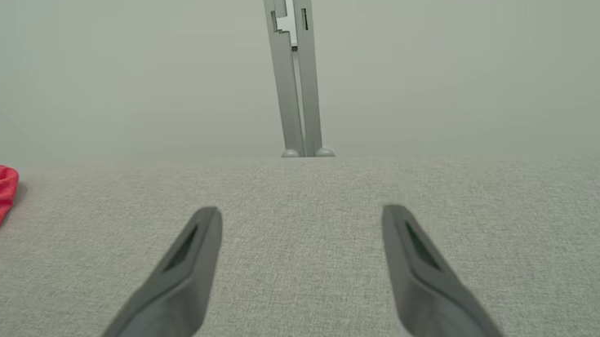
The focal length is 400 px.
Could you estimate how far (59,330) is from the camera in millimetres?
267

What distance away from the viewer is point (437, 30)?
680 millimetres

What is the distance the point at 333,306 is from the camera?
260 millimetres

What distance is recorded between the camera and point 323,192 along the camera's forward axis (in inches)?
15.51

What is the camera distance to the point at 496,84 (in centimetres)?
70.1

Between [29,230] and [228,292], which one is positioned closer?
[228,292]

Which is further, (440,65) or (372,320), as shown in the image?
(440,65)

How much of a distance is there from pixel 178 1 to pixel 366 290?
0.653 metres

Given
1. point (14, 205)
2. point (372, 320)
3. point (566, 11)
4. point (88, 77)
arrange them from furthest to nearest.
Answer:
point (88, 77), point (566, 11), point (14, 205), point (372, 320)

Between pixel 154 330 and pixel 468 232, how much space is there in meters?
0.293

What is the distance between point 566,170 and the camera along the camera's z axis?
0.397 metres

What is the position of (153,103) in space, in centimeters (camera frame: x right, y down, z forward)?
(-30.2, -13.4, 82.7)

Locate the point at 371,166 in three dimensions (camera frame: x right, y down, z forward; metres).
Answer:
(0.076, -0.002, 0.436)

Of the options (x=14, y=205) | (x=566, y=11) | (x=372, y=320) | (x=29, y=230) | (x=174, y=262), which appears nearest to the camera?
(x=174, y=262)

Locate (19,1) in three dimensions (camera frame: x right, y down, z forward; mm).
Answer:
(-553, -330, 773)

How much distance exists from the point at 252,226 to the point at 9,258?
0.224 meters

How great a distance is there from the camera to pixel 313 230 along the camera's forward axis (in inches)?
13.21

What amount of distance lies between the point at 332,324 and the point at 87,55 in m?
0.785

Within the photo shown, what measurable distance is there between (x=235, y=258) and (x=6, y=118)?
0.886 m

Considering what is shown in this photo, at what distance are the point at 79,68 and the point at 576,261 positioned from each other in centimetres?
88.4

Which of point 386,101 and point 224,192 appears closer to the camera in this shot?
point 224,192

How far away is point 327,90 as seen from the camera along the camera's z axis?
0.758 metres

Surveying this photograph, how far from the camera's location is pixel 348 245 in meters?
0.313
